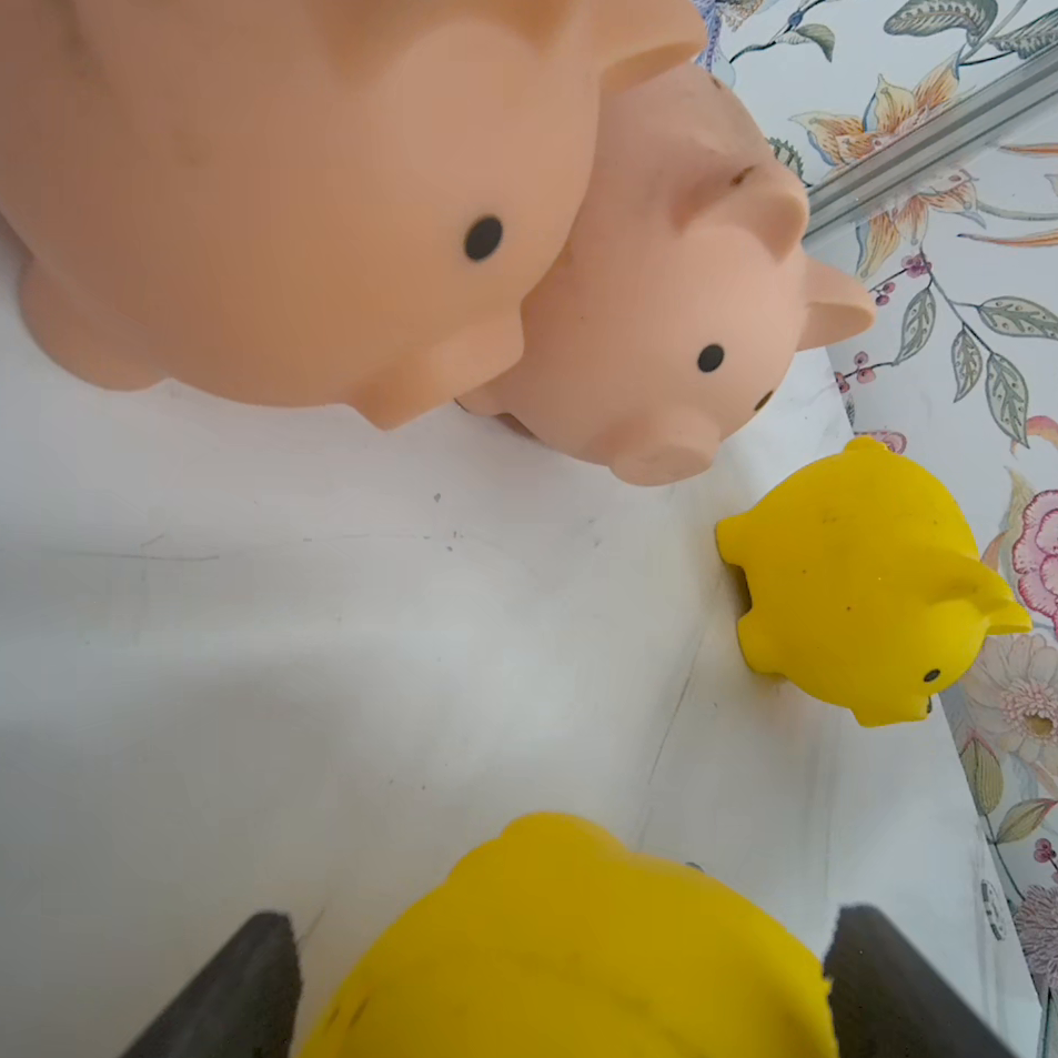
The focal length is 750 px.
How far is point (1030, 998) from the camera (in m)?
0.616
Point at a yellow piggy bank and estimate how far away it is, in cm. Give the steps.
Location: (880, 603)
Endpoints: (752, 666), (966, 525)
Span in pixels = sqrt((966 - 752)^2 + (666 - 525)^2) = 256 px
Actual span: about 10.7 cm
Depth = focal length * actual span / span in pixels = 750 * 10.7 / 256 = 31.3 cm
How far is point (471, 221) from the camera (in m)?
0.109
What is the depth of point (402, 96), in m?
0.093
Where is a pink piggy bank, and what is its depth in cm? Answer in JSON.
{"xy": [681, 298], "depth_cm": 18.2}
